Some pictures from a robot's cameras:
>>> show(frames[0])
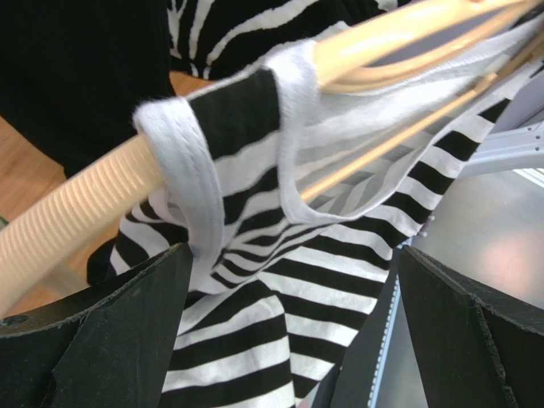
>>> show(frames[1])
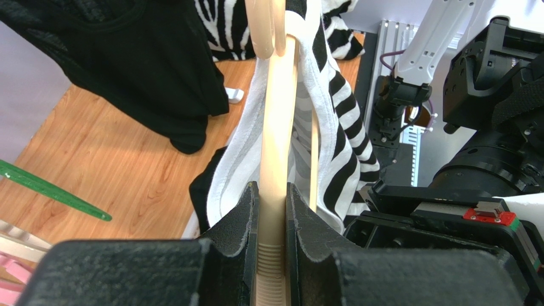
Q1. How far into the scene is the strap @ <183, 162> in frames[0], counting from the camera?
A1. 0.117 metres

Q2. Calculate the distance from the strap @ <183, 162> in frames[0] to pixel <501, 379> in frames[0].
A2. 0.100 metres

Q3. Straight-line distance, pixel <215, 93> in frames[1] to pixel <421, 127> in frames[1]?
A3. 0.475 metres

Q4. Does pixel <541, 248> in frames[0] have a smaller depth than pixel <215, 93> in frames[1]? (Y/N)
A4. N

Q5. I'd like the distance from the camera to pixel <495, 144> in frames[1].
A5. 0.184 metres

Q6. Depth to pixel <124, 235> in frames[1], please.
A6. 0.548 metres

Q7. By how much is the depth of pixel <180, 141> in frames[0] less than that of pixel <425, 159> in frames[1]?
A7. 0.495 metres

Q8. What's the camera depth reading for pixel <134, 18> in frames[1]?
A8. 0.405 metres

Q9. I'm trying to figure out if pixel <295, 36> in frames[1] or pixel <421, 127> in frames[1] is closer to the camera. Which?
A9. pixel <295, 36> in frames[1]

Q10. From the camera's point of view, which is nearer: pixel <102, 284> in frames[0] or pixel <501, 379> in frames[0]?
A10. pixel <501, 379> in frames[0]

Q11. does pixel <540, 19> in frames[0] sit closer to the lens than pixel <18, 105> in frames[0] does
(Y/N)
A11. Y

